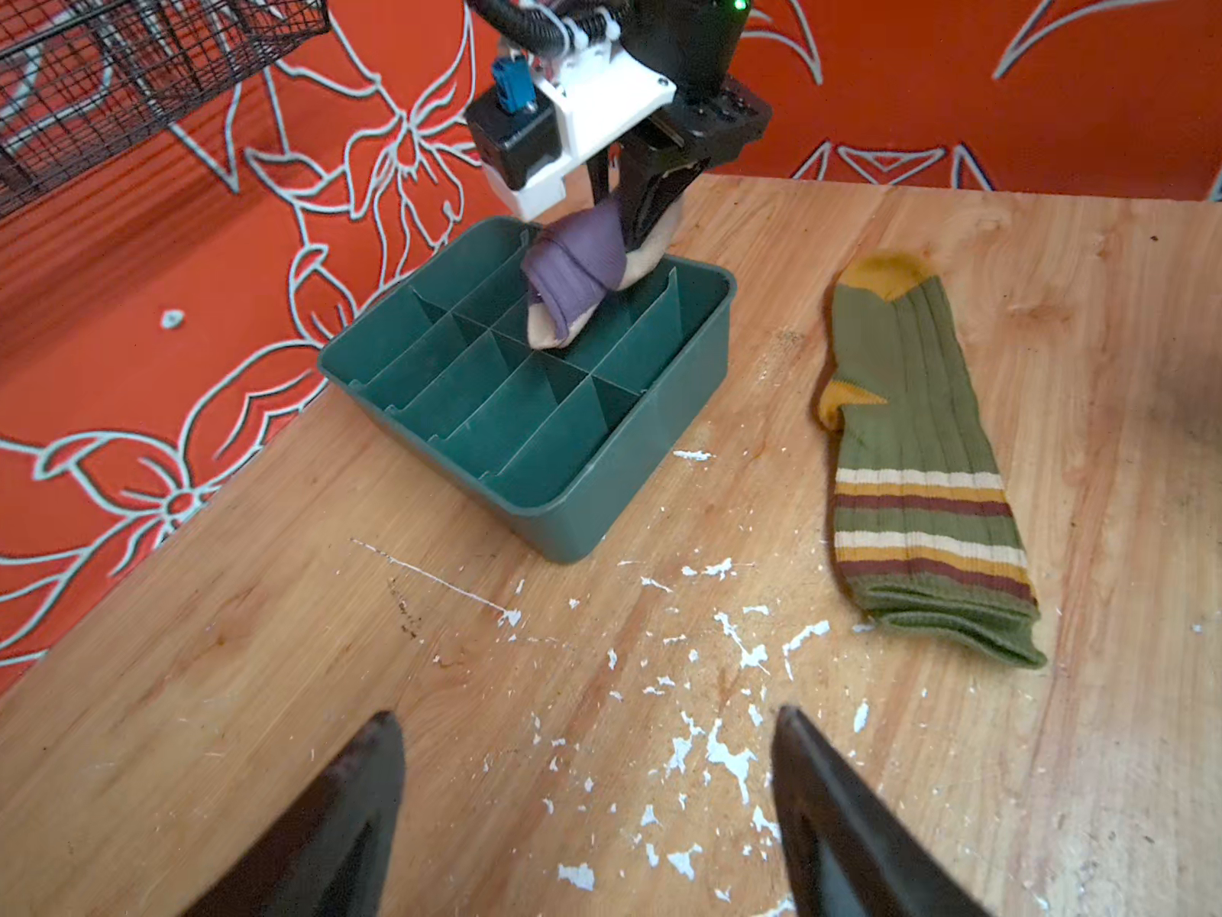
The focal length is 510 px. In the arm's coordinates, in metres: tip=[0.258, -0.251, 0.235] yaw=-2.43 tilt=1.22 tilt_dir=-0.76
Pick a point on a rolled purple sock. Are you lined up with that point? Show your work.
Rolled purple sock: pixel (568, 277)
Going straight down, the gripper lands at: (694, 863)
Error right in the image ≈ -0.021 m
Error up in the image ≈ 0.259 m
Image right, in the arm's axes = (cos(yaw), sin(yaw)) = (cos(-2.43), sin(-2.43)) = (-0.757, -0.653)
Image up, in the arm's axes = (-sin(yaw), cos(yaw)) = (0.653, -0.757)
Move = error right × image right + error up × image up = -0.021 × (-0.757, -0.653) + 0.259 × (0.653, -0.757) = (0.185, -0.182) m
Goal = tip + move = (0.258, -0.251) + (0.185, -0.182) = (0.443, -0.433) m
Distance to move = √(0.185² + (-0.182)²) = 0.260 m
Lined up (within 0.02 m)? 0.260 ≥ 0.02, so no
